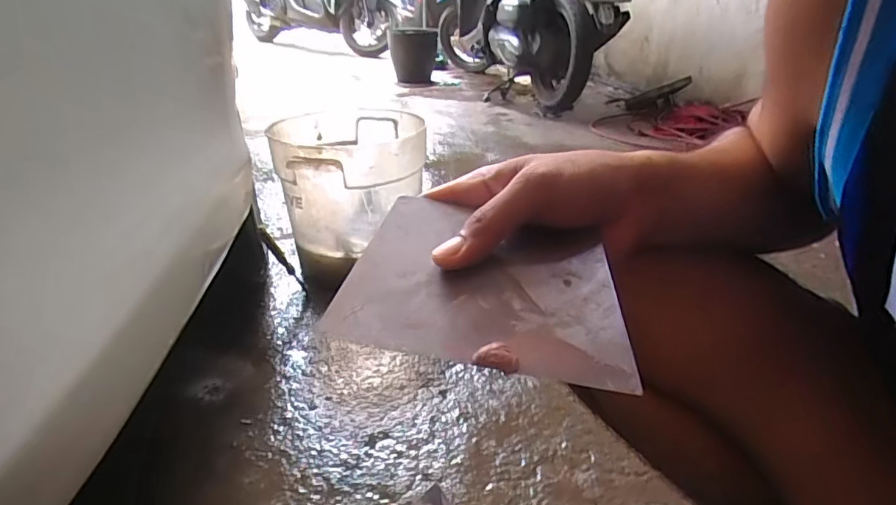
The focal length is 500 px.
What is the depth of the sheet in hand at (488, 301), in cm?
25.6
